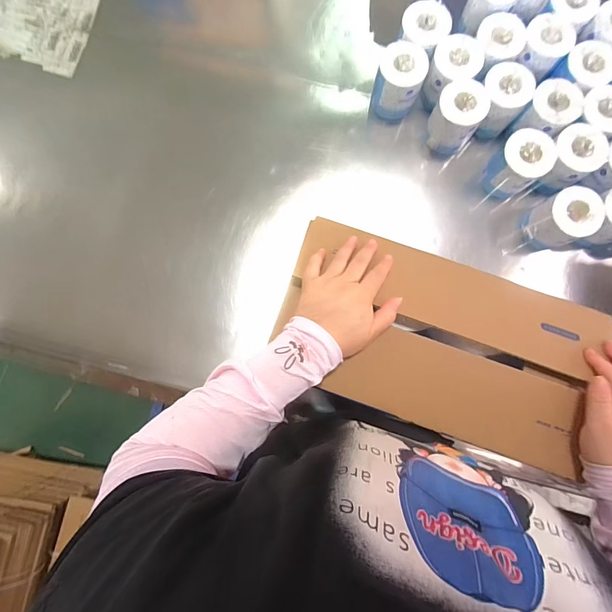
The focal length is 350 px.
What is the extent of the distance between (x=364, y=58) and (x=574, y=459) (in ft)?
2.98

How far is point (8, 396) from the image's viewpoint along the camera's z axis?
1621 millimetres

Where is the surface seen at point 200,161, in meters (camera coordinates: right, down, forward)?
(-0.255, -0.349, 0.852)

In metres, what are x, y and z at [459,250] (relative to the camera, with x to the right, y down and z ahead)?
(0.343, -0.125, 0.792)

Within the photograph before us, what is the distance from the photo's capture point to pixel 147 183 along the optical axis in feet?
2.79

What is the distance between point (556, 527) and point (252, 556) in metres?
0.22

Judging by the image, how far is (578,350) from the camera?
0.42 m

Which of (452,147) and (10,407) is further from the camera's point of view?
(10,407)

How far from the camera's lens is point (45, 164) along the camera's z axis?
855 mm

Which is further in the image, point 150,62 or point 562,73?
point 150,62

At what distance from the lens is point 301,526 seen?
0.664 ft

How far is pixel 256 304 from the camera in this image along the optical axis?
79.8cm

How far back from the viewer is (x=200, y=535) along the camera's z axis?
0.633ft

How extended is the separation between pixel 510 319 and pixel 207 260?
24.91 inches

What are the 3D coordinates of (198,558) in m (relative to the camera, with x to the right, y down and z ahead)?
(-0.055, 0.128, 0.179)

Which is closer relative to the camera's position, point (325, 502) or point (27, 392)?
point (325, 502)

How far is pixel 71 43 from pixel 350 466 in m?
1.15

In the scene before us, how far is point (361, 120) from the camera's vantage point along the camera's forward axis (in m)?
0.84

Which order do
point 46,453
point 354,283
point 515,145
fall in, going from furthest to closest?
1. point 46,453
2. point 515,145
3. point 354,283

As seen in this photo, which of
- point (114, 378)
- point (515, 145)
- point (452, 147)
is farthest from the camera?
point (452, 147)

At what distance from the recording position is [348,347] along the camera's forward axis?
388 millimetres

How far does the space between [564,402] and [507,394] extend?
0.189 ft

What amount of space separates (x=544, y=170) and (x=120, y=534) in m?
0.87
